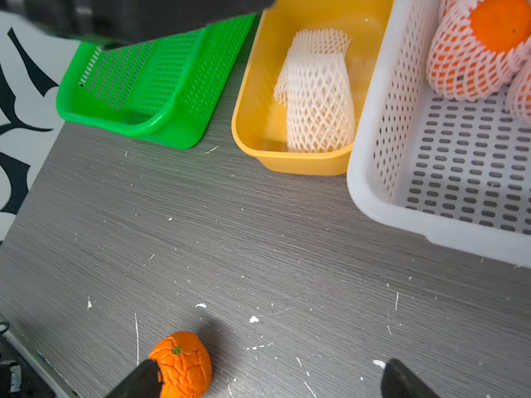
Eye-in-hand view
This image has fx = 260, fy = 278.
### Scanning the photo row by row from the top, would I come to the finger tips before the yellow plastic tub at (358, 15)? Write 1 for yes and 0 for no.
0

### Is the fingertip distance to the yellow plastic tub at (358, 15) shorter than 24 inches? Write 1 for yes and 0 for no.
1

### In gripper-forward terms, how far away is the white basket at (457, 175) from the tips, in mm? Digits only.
188

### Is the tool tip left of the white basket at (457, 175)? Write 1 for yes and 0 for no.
1

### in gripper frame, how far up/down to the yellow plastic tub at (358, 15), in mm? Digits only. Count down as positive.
-171

